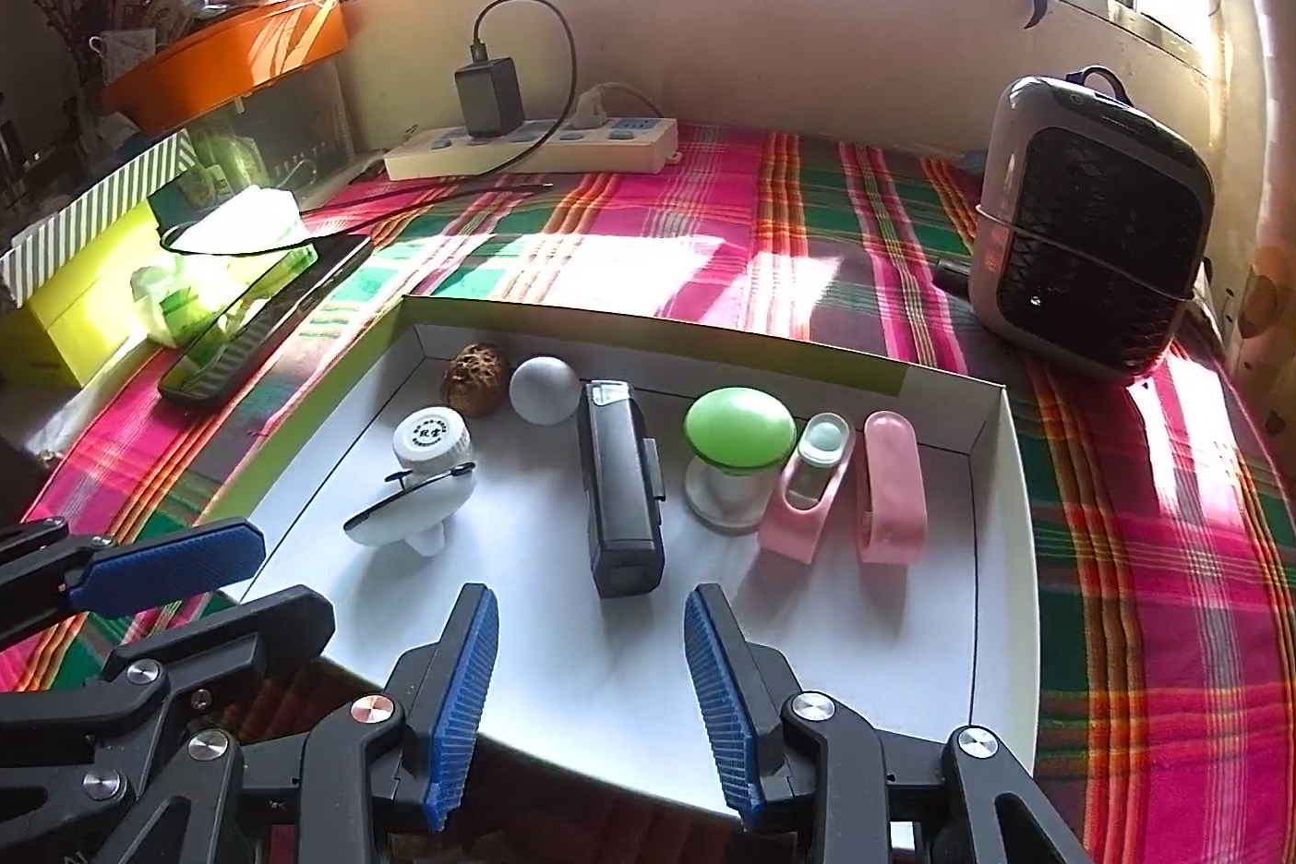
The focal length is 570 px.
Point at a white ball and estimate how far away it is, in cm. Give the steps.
Position in the image: (545, 390)
Edge pixels: (545, 356), (545, 426)
Span in the image = 426 − 356 = 70 px
Physical span ≈ 2.6 cm
Distance from the camera = focal length × physical span ÷ span in the image = 570 × 2.6 ÷ 70 = 21.2 cm
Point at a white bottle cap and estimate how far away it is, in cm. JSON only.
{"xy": [431, 438], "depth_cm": 19.2}
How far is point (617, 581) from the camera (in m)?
0.16
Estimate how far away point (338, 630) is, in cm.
16.7
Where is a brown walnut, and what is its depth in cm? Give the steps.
Position in the image: (475, 378)
Edge pixels: (444, 373), (507, 387)
Span in the image = √((507 − 444)² + (387 − 373)²) = 65 px
Physical span ≈ 2.5 cm
Distance from the camera = focal length × physical span ÷ span in the image = 570 × 2.5 ÷ 65 = 21.9 cm
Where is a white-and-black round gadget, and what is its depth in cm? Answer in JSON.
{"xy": [411, 517], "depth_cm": 16.1}
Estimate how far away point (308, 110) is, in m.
0.47
